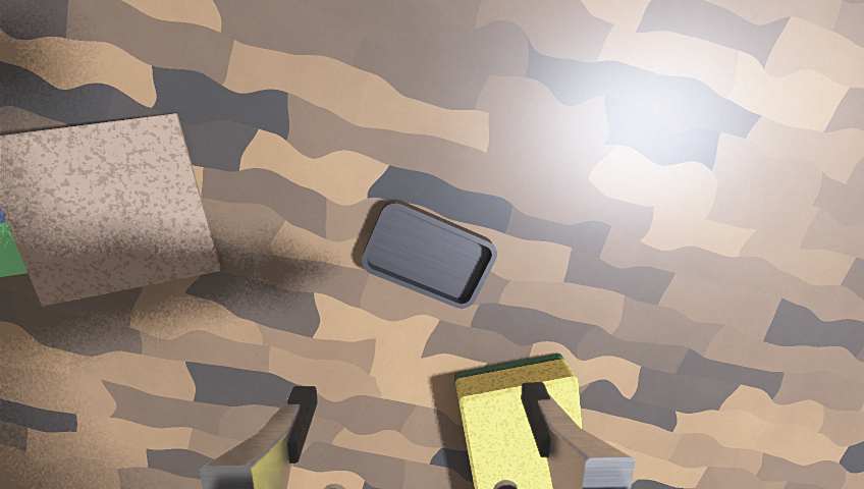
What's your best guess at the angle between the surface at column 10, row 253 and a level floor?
0 degrees
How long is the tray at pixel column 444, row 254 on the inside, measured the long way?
65 mm
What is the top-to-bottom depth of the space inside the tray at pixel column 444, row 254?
8 mm
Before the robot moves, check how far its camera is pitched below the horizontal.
73 degrees
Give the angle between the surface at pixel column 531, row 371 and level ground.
89 degrees
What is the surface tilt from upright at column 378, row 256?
90 degrees
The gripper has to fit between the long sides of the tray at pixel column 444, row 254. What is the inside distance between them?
38 mm
